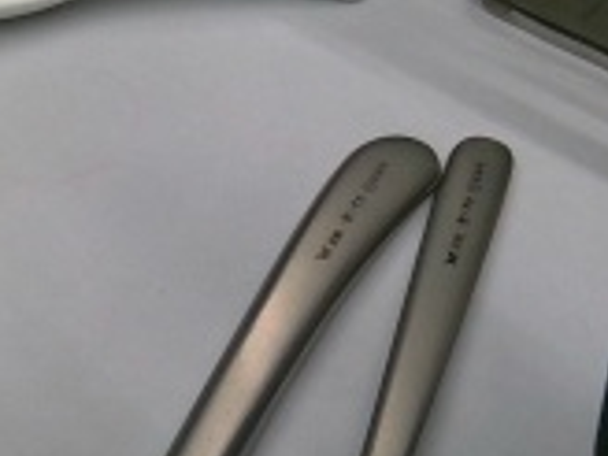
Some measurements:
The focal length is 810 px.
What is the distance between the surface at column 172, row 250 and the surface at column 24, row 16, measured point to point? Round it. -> About 9 centimeters.
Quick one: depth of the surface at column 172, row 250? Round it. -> Maybe 16 centimeters.
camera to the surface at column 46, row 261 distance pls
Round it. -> Roughly 16 centimeters.
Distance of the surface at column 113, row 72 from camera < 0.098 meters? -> no
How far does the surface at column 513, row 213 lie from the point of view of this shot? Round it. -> 17 centimeters or so.
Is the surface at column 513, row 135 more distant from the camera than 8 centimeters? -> yes
